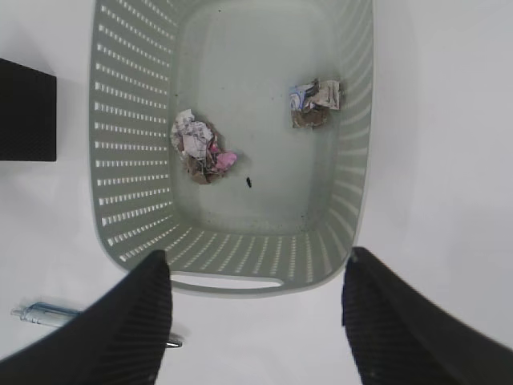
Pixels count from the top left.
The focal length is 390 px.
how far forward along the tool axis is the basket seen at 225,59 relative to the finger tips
I'd say 0.220 m.

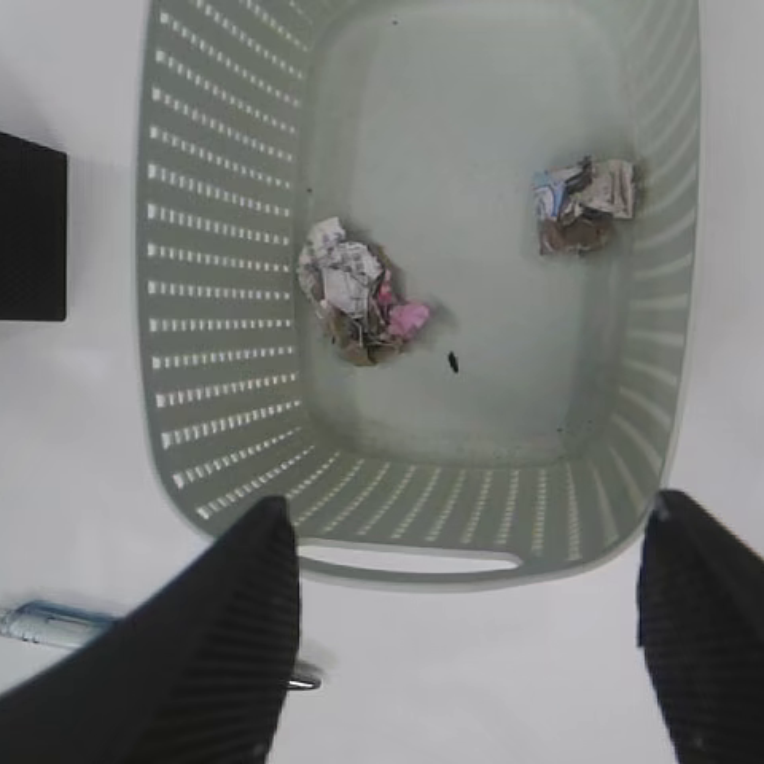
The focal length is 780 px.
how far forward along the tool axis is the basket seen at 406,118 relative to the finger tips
I'd say 0.220 m.

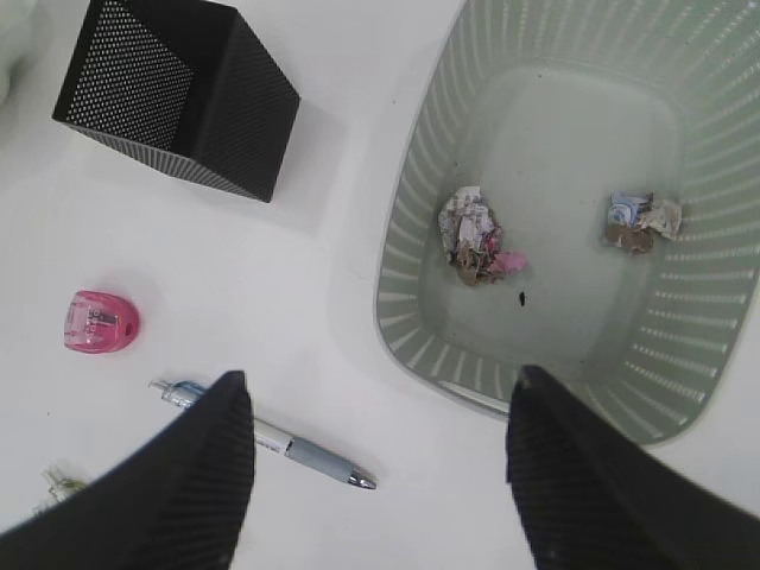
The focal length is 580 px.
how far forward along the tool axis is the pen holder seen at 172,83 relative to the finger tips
I'd say 0.268 m.

